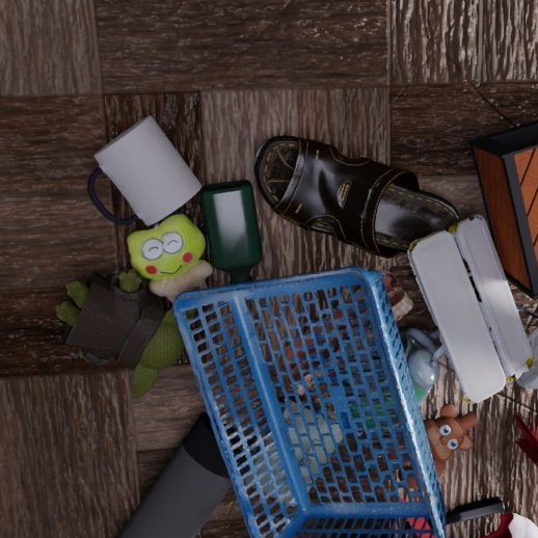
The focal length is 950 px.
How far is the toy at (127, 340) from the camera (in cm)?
112.7
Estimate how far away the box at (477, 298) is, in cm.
114.7
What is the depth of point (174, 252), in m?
1.110
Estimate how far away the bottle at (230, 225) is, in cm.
112.6
